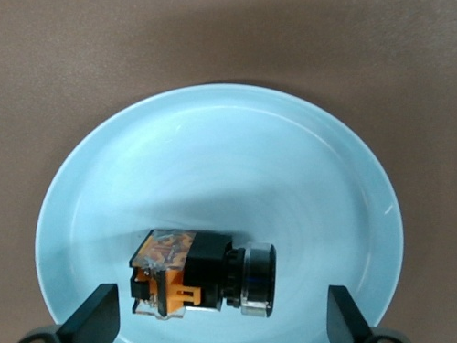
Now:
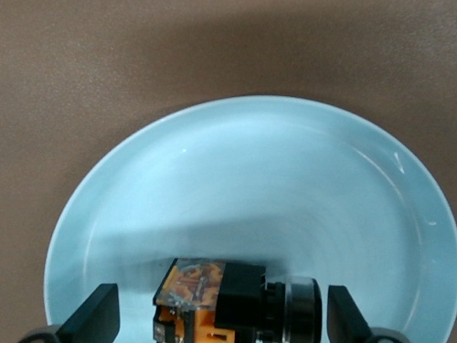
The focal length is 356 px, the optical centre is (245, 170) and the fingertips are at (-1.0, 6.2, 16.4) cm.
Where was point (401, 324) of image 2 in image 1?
[355, 286]
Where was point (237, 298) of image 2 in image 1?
[203, 261]
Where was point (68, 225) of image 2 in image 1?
[53, 202]
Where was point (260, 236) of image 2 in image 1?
[228, 209]
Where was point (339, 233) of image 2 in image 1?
[297, 206]
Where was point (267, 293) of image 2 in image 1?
[229, 256]
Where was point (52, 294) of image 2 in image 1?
[43, 265]
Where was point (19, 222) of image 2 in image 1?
[11, 201]
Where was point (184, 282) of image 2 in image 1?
[158, 248]
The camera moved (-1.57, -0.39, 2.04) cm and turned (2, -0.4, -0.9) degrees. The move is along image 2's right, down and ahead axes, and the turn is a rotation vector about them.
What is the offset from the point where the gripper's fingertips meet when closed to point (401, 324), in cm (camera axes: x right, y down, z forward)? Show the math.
Match in image 1: (355, 286)
Lens distortion: small
Corrected for the turn = (355, 286) rotated by (-2, 0.4, 0.9) degrees = (357, 302)
Shift in x = 357 - 401 = -44 px
Pixels from centre = 357 - 245 = 112 px
Depth = (focal length * move right - pixels from centre * move ahead) / shift = (356 * (-1.57) - 112 * 2.04) / (-44) = (-558.92 - 228.48) / (-44) = -787.4 / (-44) = 17.9 cm
Right of the camera ~ 8.0 cm
Down from the camera ~ 7.8 cm
Offset = (right, down, depth) - fingertips = (8.0, 7.8, 17.9) - (-1.0, 6.2, 16.4) = (9.0, 1.6, 1.5) cm
Between the fingers? no
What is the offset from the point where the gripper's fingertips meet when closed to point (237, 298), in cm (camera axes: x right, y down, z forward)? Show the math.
Match in image 1: (203, 261)
Lens distortion: small
Corrected for the turn = (203, 261) rotated by (-2, 0.4, 0.9) degrees = (204, 274)
Shift in x = 204 - 237 = -33 px
Pixels from centre = 204 - 245 = -41 px
Depth = (focal length * move right - pixels from centre * move ahead) / shift = (356 * (-1.57) - (-41) * 2.04) / (-33) = (-558.92 - (-83.64)) / (-33) = -475.28 / (-33) = 14.4 cm
Right of the camera = (x - centre x) * depth / focal length = (237 - 245) * 14.4 / 356 = -0.3 cm
Down from the camera = (y - centre y) * depth / focal length = (298 - 170) * 14.4 / 356 = 5.2 cm
Offset = (right, down, depth) - fingertips = (-0.3, 5.2, 14.4) - (-1.0, 6.2, 16.4) = (0.7, -1.0, -2.0) cm
Between the fingers? maybe
